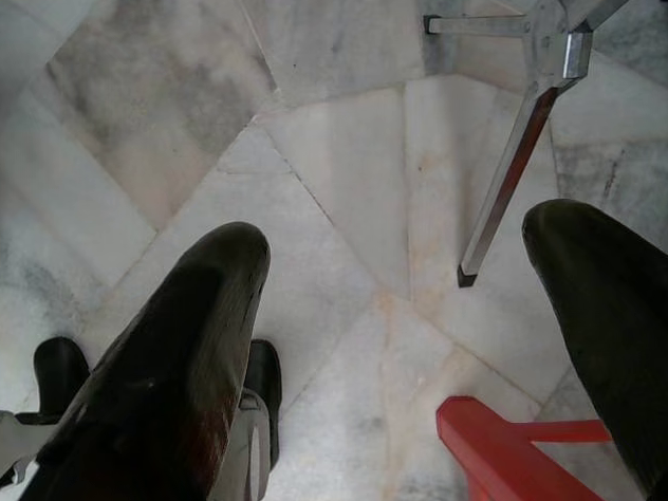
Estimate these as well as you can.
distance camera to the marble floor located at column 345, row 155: 0.663 m
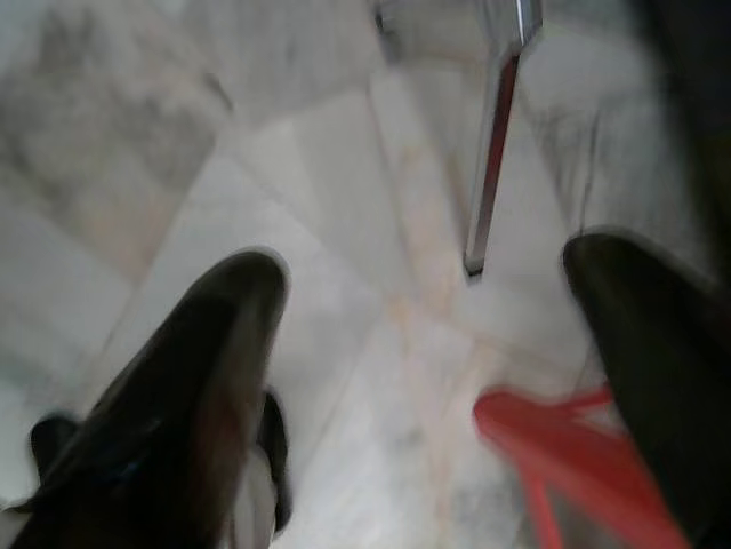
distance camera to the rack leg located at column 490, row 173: 0.505 m
